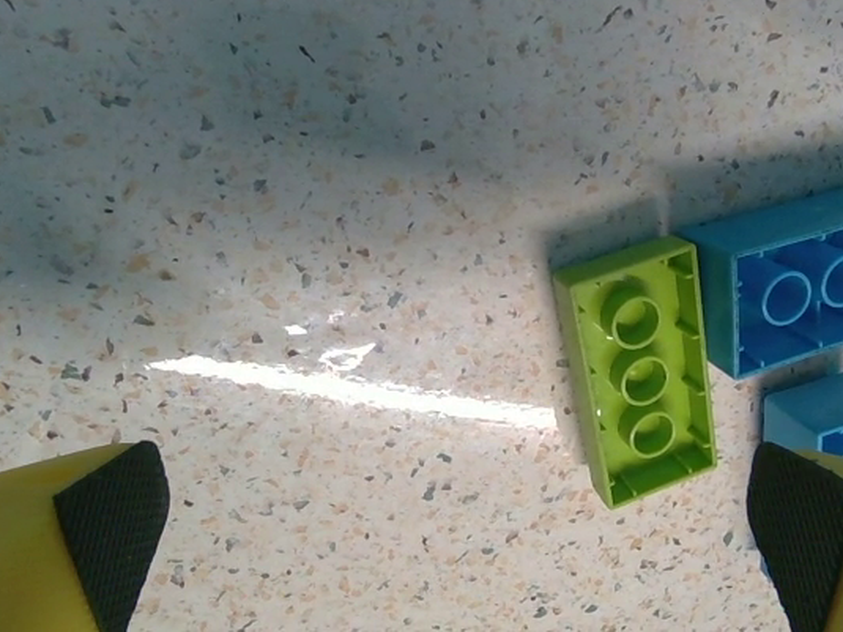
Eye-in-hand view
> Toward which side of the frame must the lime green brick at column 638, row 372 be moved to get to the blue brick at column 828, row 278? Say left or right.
right
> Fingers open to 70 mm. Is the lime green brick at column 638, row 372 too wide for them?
no
